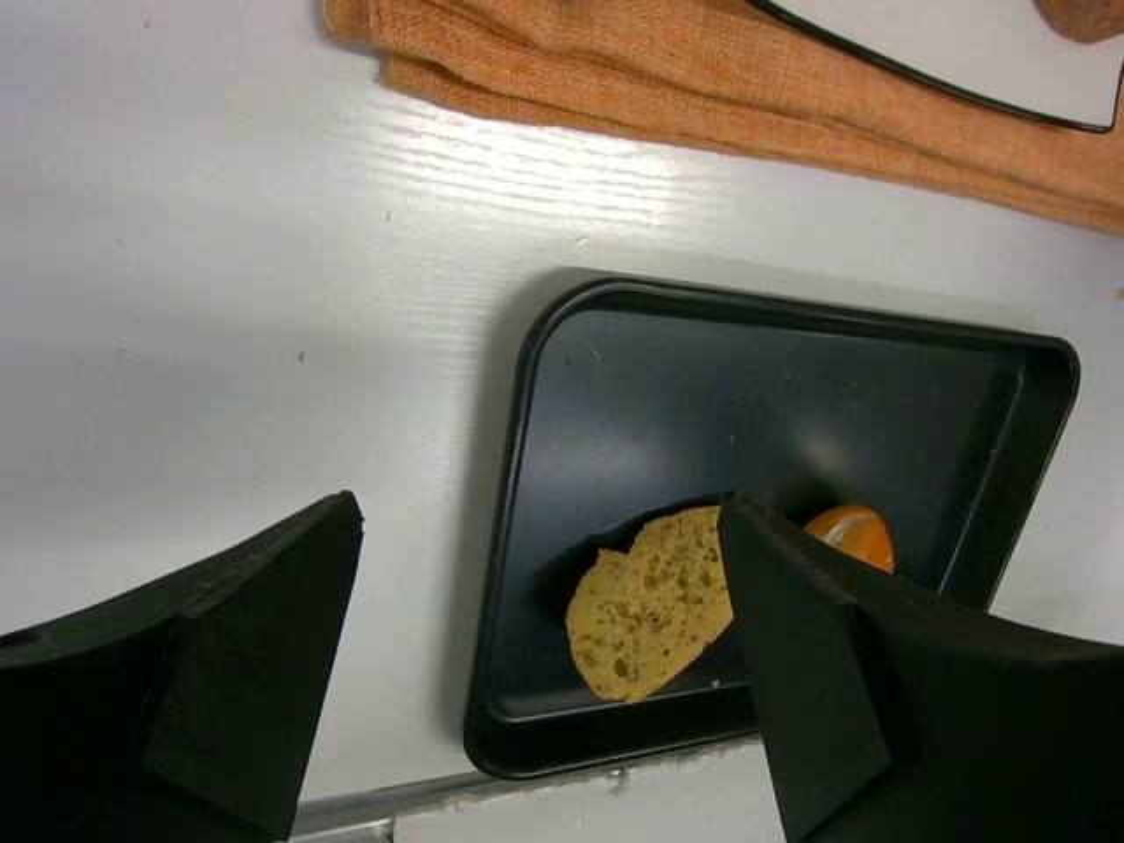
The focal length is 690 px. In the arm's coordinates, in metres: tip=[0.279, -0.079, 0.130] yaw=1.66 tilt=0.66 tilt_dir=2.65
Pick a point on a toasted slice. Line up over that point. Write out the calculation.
Toasted slice: pixel (650, 606)
Spot straight below the gripper: (416, 371)
Offset right in the picture ≈ 0.091 m
Offset up in the picture ≈ -0.115 m
Picture right, in the arm's axes = (cos(yaw), sin(yaw)) = (cos(1.66), sin(1.66)) = (-0.089, 0.996)
Picture up, in the arm's axes = (-sin(yaw), cos(yaw)) = (-0.996, -0.089)
Move = offset right × picture right + offset up × picture up = 0.091 × (-0.089, 0.996) + (-0.115) × (-0.996, -0.089) = (0.106, 0.101) m
New position = tip + move = (0.279, -0.079) + (0.106, 0.101) = (0.385, 0.022) m
Length of the move = √(0.106² + 0.101²) = 0.146 m
Lined up to begin with (within 0.02 m)? 0.146 ≥ 0.02, so no
